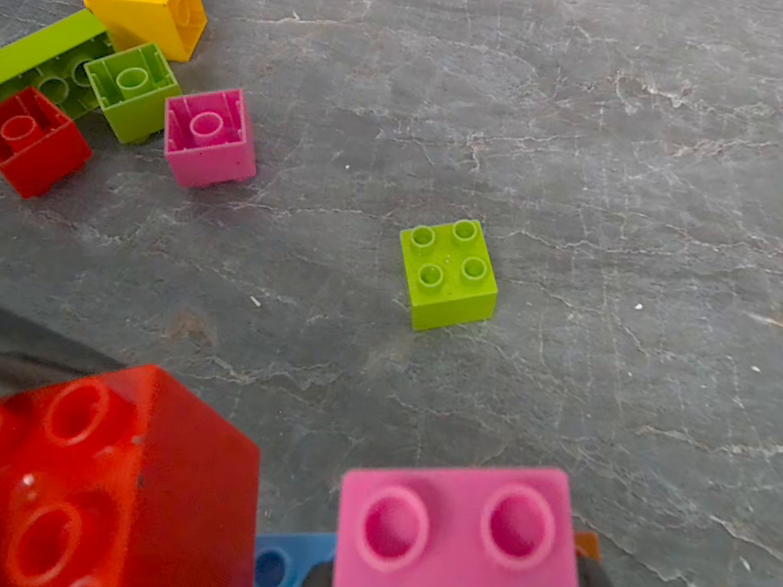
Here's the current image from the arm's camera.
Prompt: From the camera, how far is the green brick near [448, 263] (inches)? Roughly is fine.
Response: 9 in

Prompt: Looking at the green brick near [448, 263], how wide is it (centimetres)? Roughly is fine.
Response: 3 cm

